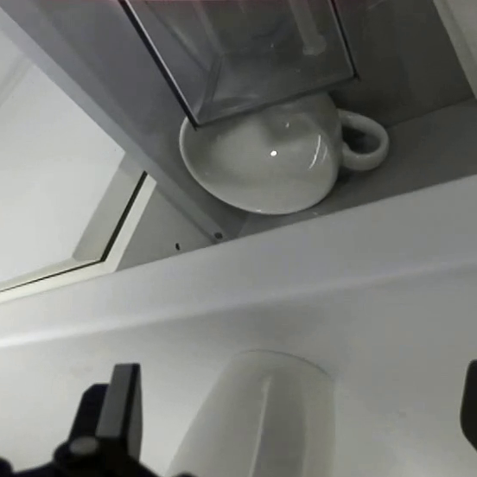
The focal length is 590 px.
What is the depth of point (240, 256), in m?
0.24
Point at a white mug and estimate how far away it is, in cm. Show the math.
Position in the image: (266, 157)
Opposite edges: (192, 175), (387, 137)
Span in the image = √((387 − 192)² + (175 − 137)²) = 199 px
True span ≈ 12.0 cm
Depth = focal length × true span / span in the image = 590 × 12.0 / 199 = 35.6 cm
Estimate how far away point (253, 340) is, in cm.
24.2
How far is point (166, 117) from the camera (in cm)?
37.5
